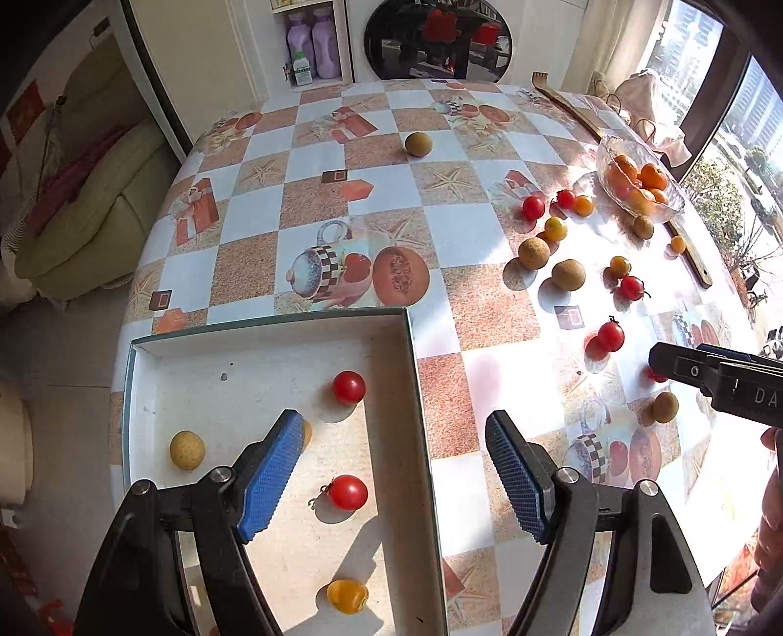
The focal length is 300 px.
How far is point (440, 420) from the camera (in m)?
0.182
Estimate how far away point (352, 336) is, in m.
0.195
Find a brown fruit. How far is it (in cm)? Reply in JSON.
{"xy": [569, 272], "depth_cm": 19.5}
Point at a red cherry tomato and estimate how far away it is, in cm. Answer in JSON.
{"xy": [349, 387], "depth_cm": 17.1}
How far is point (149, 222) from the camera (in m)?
0.711
